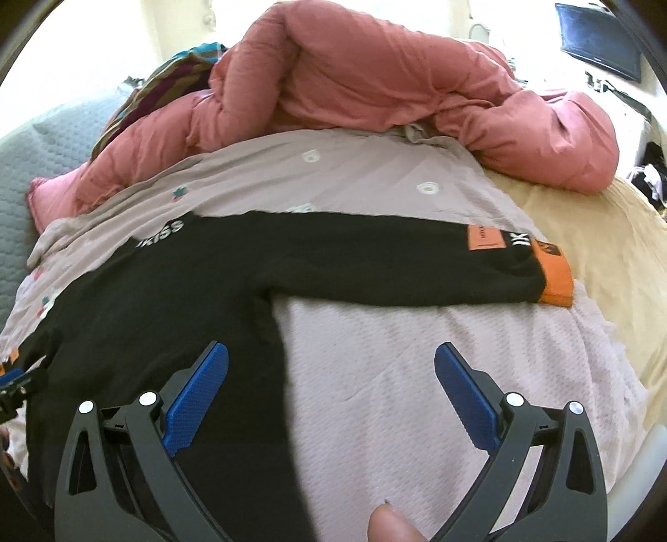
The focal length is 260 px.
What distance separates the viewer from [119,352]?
0.687ft

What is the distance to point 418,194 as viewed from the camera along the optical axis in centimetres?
34.4

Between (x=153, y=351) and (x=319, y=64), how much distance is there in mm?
565

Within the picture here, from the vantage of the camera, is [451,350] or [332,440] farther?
[332,440]

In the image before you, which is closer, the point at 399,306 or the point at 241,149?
the point at 399,306

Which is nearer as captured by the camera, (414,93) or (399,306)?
(399,306)

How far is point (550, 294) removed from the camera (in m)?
0.18

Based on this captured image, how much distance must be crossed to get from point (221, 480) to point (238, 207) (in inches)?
14.67

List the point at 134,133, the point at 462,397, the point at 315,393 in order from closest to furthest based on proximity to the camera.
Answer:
the point at 462,397
the point at 315,393
the point at 134,133

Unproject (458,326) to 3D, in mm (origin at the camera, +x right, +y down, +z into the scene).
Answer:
(103, 42, 187)

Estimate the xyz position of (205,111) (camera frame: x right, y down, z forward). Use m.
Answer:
(-0.293, -0.378, 0.454)

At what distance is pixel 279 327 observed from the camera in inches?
8.54

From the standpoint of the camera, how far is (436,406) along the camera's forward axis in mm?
147

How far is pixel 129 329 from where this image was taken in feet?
0.75

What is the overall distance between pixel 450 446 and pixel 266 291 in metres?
0.20

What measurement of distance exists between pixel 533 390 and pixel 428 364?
0.291 feet

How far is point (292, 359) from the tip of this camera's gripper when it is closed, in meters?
0.08

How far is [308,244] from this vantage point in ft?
0.96

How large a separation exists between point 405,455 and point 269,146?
1.881ft

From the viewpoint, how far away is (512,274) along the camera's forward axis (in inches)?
8.05

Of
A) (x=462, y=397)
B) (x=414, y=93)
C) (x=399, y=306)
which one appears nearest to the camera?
(x=462, y=397)

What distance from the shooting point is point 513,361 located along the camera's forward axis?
0.491 feet

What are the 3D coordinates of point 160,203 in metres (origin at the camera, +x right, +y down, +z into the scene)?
(-0.374, -0.155, 0.453)

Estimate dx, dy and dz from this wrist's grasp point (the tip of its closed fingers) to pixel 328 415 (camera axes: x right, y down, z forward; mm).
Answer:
(-3, 61, 30)

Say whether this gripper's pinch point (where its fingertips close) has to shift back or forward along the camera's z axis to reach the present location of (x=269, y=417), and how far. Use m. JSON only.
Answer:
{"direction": "forward", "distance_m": 0.030}

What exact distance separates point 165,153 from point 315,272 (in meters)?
0.55

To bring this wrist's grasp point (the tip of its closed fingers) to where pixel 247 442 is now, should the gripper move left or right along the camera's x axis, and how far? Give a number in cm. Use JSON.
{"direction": "left", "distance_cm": 6.0}
